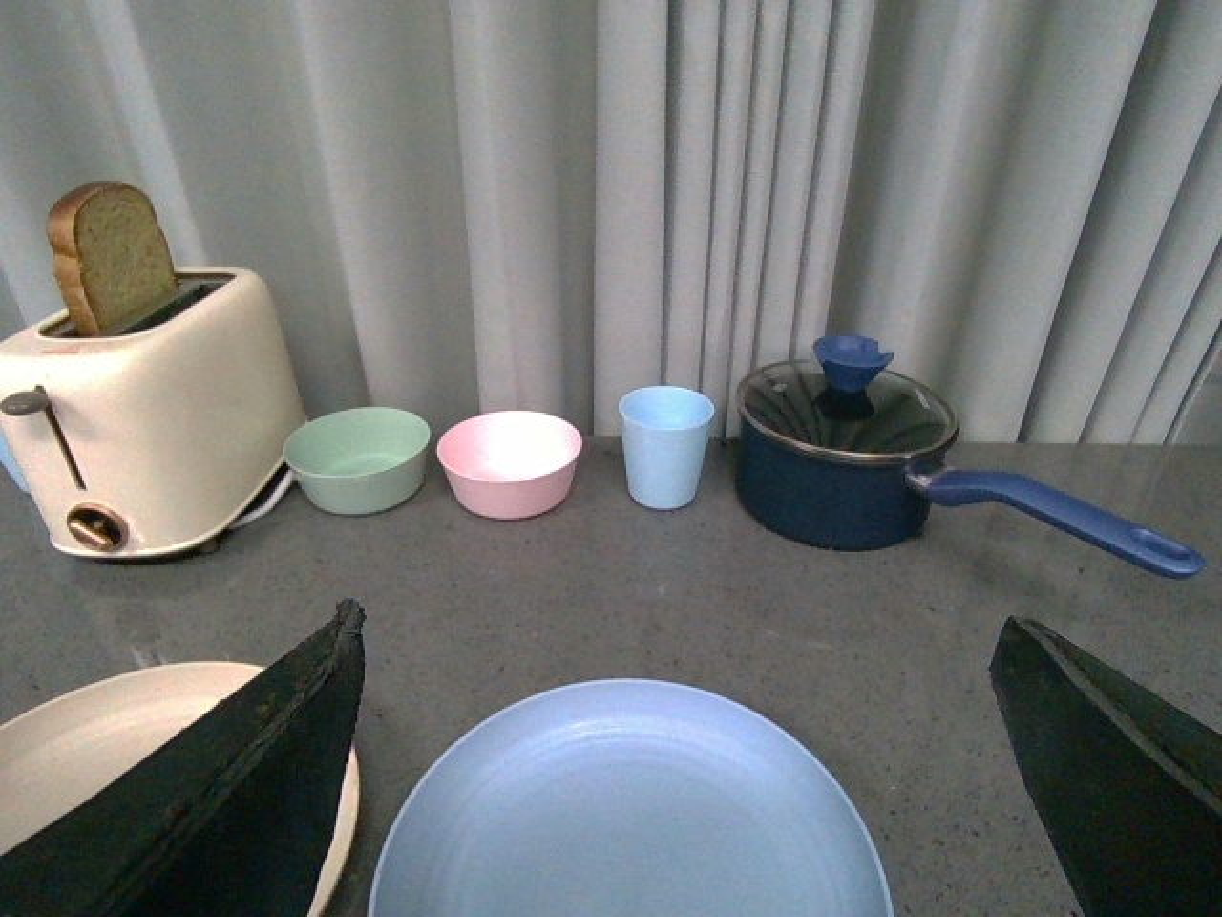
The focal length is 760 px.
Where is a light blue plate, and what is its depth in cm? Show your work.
Location: (629, 803)
Edge pixels: (407, 797), (848, 797)
Size in pixels = 848 - 407 = 441 px
Actual size ≈ 21.0 cm
Distance from the camera = focal length × actual size / size in pixels = 760 × 21.0 / 441 = 36.2 cm
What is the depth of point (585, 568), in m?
0.555
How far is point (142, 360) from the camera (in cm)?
48.6
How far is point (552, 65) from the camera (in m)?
0.567
